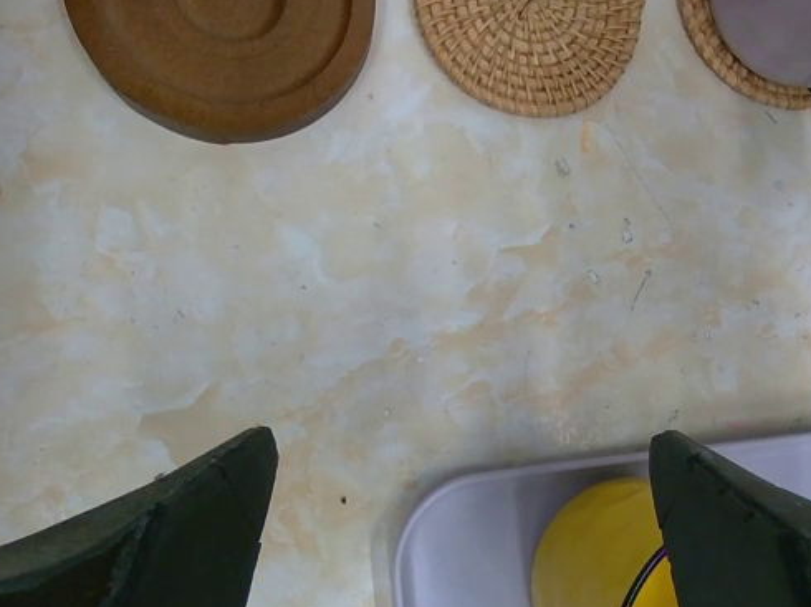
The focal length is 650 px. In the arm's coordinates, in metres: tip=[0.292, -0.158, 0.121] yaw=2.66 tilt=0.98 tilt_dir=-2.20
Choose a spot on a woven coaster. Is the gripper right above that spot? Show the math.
Woven coaster: pixel (724, 58)
Where the gripper would land: (410, 440)
Gap right in the picture ≈ 0.136 m
Gap up in the picture ≈ 0.166 m
Picture right, in the arm's axes = (cos(yaw), sin(yaw)) = (cos(2.66), sin(2.66)) = (-0.886, 0.463)
Picture up, in the arm's axes = (-sin(yaw), cos(yaw)) = (-0.463, -0.886)
Move = gap right * picture right + gap up * picture up = 0.136 * (-0.886, 0.463) + 0.166 * (-0.463, -0.886) = (-0.197, -0.084) m
New position = tip + move = (0.292, -0.158) + (-0.197, -0.084) = (0.095, -0.242) m
Distance to move = sqrt((-0.197)^2 + (-0.084)^2) = 0.214 m
Lined up (within 0.02 m)? 0.214 >= 0.02, so no
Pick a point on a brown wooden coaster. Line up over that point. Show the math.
Brown wooden coaster: pixel (219, 33)
Where the gripper would land: (410, 440)
Gap right in the picture ≈ -0.073 m
Gap up in the picture ≈ 0.149 m
Picture right, in the arm's axes = (cos(yaw), sin(yaw)) = (cos(2.66), sin(2.66)) = (-0.886, 0.463)
Picture up, in the arm's axes = (-sin(yaw), cos(yaw)) = (-0.463, -0.886)
Move = gap right * picture right + gap up * picture up = -0.073 * (-0.886, 0.463) + 0.149 * (-0.463, -0.886) = (-0.004, -0.166) m
New position = tip + move = (0.292, -0.158) + (-0.004, -0.166) = (0.288, -0.324) m
Distance to move = sqrt((-0.004)^2 + (-0.166)^2) = 0.166 m
Lined up already (within 0.02 m)? 0.166 >= 0.02, so no
